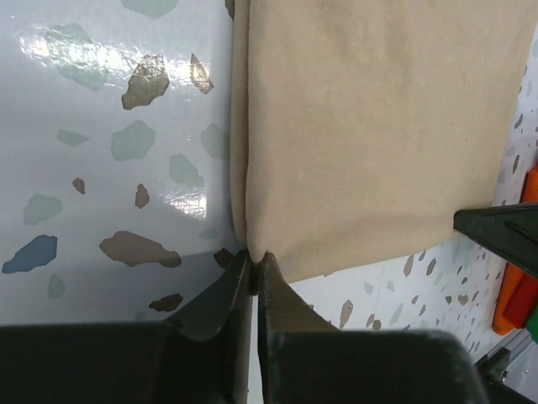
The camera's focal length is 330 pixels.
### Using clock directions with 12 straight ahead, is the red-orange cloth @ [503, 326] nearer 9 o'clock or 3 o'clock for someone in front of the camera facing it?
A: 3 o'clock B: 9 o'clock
B: 9 o'clock

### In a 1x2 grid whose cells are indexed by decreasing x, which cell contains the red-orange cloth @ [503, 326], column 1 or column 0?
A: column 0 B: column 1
A: column 0

